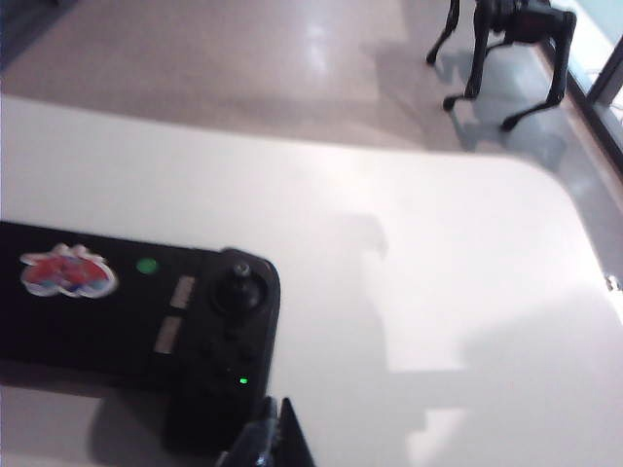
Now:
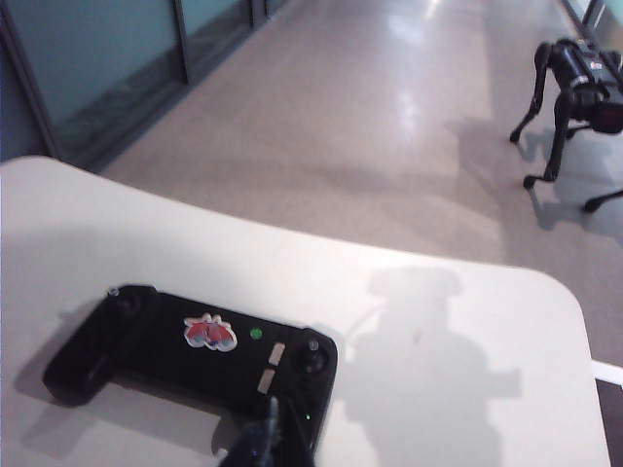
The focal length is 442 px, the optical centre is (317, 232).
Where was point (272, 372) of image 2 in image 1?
[177, 320]
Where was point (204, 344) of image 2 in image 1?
[59, 291]
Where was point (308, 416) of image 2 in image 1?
[243, 380]
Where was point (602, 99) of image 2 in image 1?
[520, 7]
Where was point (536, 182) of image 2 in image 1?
[456, 102]
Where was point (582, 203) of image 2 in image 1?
[500, 122]
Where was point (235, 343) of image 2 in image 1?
[112, 284]
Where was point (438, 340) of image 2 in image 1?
[410, 250]
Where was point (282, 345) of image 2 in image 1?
[191, 279]
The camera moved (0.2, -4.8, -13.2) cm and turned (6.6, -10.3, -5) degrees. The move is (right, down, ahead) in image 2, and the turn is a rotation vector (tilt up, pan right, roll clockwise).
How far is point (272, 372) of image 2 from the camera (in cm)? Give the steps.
In image 1: (177, 320)
Lens distortion: small
With the camera's turn undone = (177, 320) rotated by (-6.6, 10.3, 5) degrees = (249, 361)
Parallax in x = 249 - 272 = -23 px
Pixels from centre = 249 - 317 = -68 px
Depth = (focal length * move right - pixels from centre * move ahead) / parallax = (442 * 0.2 - (-68) * (-13.2)) / (-23) = (88.4 - 897.6) / (-23) = -809.2 / (-23) = 35.2 cm
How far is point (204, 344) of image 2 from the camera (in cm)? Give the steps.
In image 1: (59, 291)
Lens distortion: small
With the camera's turn undone = (59, 291) rotated by (-6.6, 10.3, 5) degrees = (147, 319)
Parallax in x = 147 - 204 = -57 px
Pixels from centre = 147 - 317 = -170 px
Depth = (focal length * move right - pixels from centre * move ahead) / parallax = (442 * 0.2 - (-170) * (-13.2)) / (-57) = (88.4 - 2244) / (-57) = -2155.6 / (-57) = 37.8 cm
